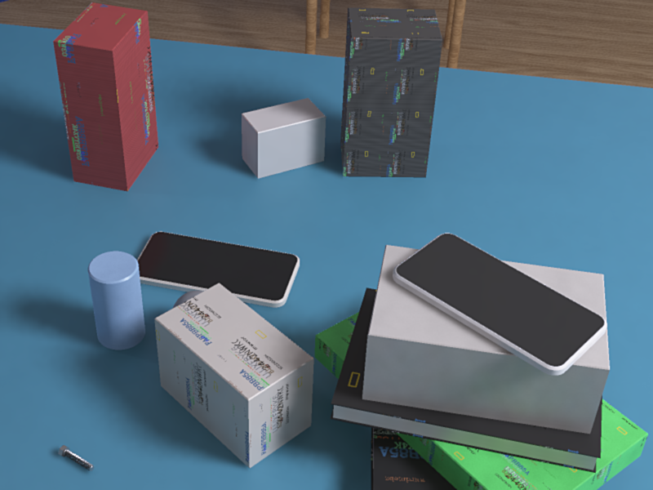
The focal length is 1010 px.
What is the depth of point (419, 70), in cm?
102.5
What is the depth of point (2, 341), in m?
0.89
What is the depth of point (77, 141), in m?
1.04
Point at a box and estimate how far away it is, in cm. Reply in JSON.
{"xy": [108, 95], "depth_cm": 99.8}
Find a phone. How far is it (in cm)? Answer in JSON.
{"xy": [501, 303], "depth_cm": 73.1}
